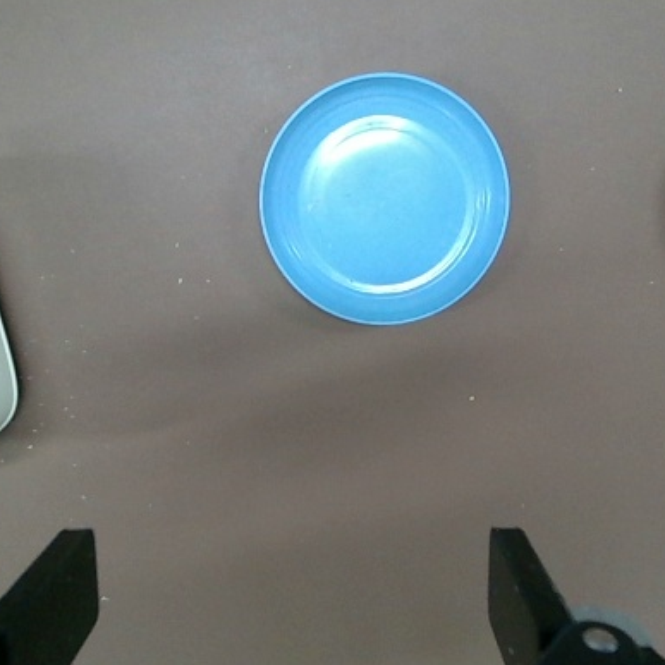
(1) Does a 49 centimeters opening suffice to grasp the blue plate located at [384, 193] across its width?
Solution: yes
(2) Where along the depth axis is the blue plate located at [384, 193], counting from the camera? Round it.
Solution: Maybe 54 centimeters.
